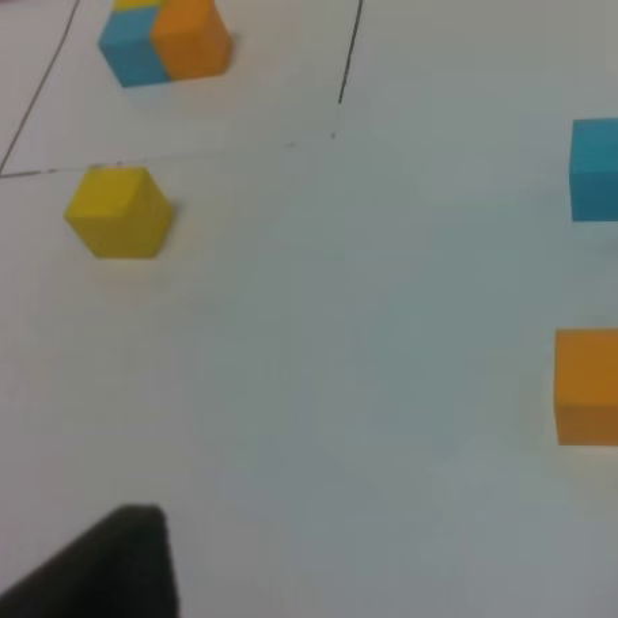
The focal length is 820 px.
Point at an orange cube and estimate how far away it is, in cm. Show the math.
Pixel: (602, 387)
Opposite edges: (601, 329), (601, 444)
Apparent size = 444 − 329 = 115 px
True size ≈ 5.3 cm
Distance from the camera = focal length × true size ÷ apparent size = 820 × 5.3 ÷ 115 = 37.8 cm
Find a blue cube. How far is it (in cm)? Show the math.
Pixel: (609, 166)
Opposite edges: (609, 118), (609, 220)
Apparent size = 220 − 118 = 102 px
True size ≈ 5.5 cm
Distance from the camera = focal length × true size ÷ apparent size = 820 × 5.5 ÷ 102 = 44.2 cm
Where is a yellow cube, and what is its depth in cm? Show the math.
Pixel: (121, 209)
Opposite edges: (118, 167), (118, 258)
Apparent size = 258 − 167 = 91 px
True size ≈ 5.5 cm
Distance from the camera = focal length × true size ÷ apparent size = 820 × 5.5 ÷ 91 = 49.6 cm
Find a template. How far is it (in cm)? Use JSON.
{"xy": [162, 41], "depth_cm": 59.5}
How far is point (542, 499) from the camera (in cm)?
37.2
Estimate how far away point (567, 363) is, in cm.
36.9
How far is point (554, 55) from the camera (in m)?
0.564
